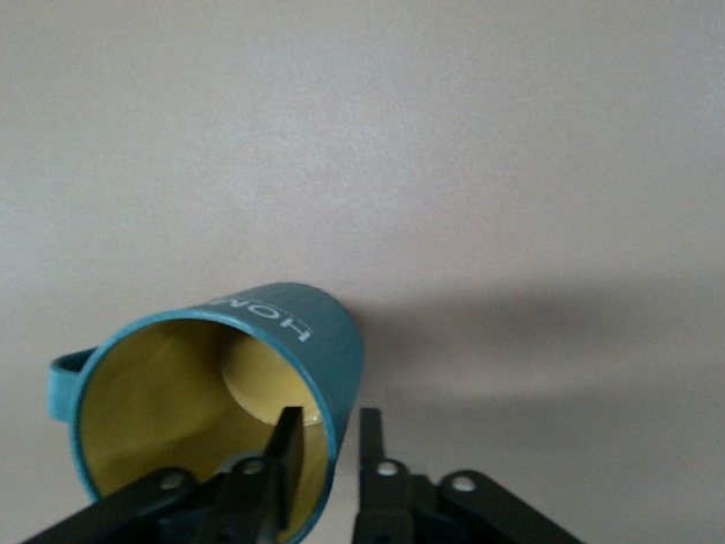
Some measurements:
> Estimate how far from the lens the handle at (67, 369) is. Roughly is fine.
17 centimetres.
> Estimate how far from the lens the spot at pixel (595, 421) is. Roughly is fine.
21 centimetres.
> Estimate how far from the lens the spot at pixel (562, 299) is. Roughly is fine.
21 centimetres.
